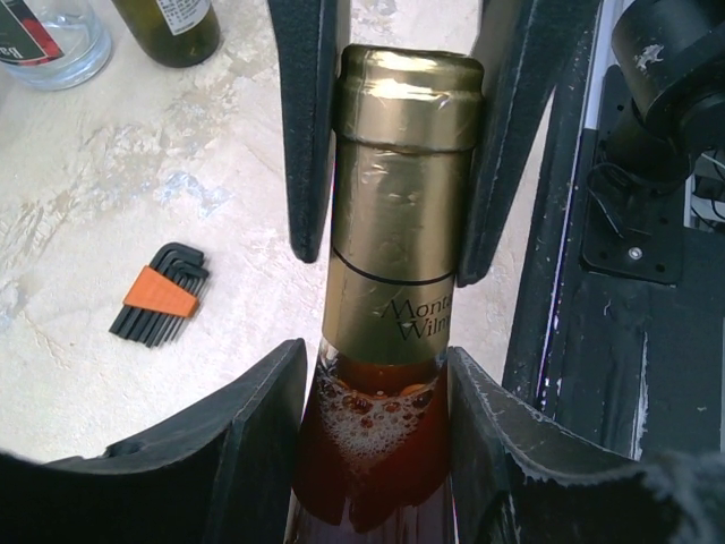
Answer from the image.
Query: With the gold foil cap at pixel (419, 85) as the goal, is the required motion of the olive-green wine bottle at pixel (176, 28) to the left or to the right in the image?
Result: right
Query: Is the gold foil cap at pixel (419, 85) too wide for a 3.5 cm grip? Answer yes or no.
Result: no
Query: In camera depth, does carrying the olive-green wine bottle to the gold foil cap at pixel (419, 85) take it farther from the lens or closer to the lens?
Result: closer
